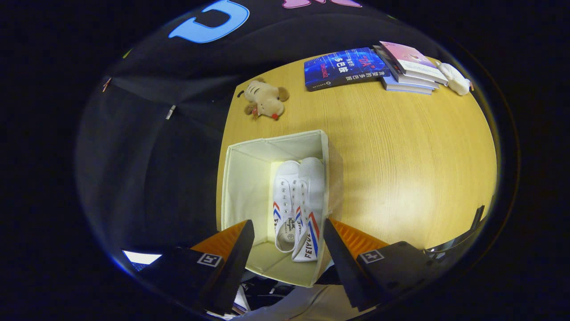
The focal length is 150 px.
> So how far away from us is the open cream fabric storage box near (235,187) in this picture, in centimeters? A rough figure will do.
30 cm
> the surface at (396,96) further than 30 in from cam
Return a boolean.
false
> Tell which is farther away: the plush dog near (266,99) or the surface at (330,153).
the plush dog near (266,99)
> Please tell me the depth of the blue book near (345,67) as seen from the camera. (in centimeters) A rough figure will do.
32 cm
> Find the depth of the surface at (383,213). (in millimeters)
268 mm
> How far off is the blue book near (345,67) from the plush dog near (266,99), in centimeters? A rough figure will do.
29 cm
